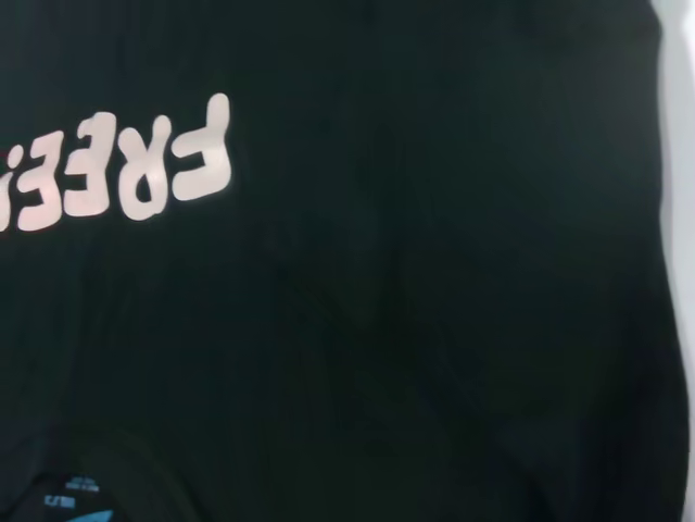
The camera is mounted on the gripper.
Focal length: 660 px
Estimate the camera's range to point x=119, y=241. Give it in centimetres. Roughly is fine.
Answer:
32 cm
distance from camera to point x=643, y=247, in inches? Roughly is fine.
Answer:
8 in
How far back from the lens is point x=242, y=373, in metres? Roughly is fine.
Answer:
0.27 m
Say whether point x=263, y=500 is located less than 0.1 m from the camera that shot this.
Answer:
no
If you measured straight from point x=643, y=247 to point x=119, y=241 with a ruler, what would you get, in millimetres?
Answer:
234 mm
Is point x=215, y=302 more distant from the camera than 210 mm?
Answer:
yes
